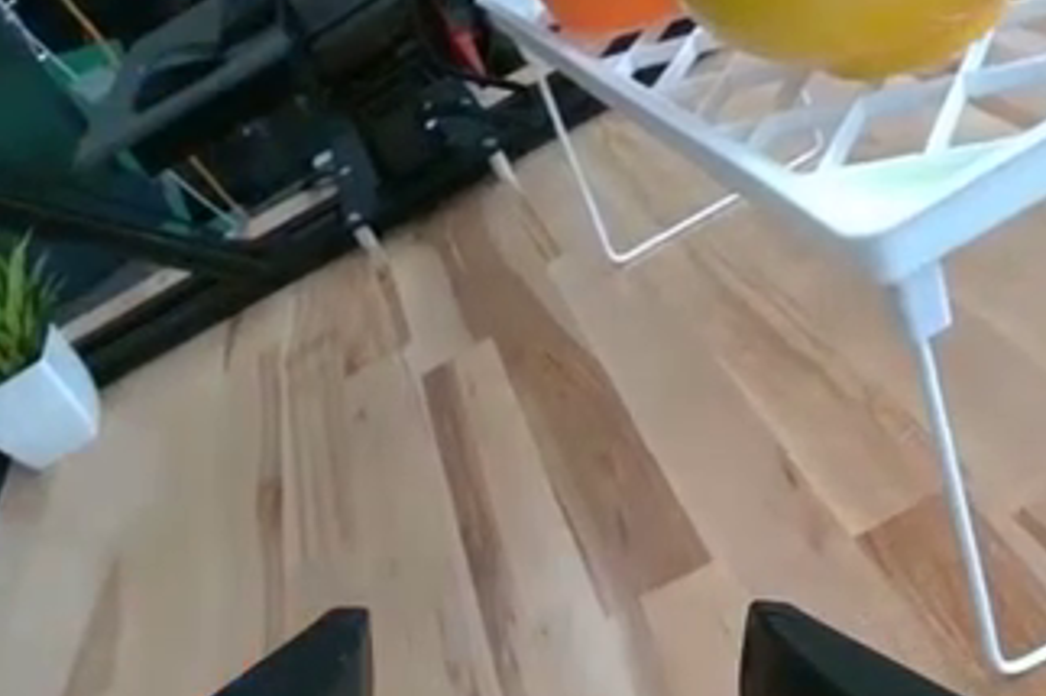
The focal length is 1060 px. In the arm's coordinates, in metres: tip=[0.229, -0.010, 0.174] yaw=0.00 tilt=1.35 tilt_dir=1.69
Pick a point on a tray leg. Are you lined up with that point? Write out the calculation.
Tray leg: pixel (921, 292)
Going straight down, the gripper lands: below the image
Error right in the image ~ 0.065 m
Error up in the image ~ 0.118 m
Image right, in the arm's axes = (cos(yaw), sin(yaw)) = (cos(0.00), sin(0.00)) = (1.000, 0.000)
Image up, in the arm's axes = (-sin(yaw), cos(yaw)) = (0.000, 1.000)
Move = error right * image right + error up * image up = 0.065 * (1.000, 0.000) + 0.118 * (0.000, 1.000) = (0.065, 0.118) m
Target = tip + move = (0.229, -0.010) + (0.065, 0.118) = (0.294, 0.108) m
Distance to move = sqrt(0.065**2 + 0.118**2) = 0.135 m
Lined up (within 0.02 m)? 0.135 >= 0.02, so no
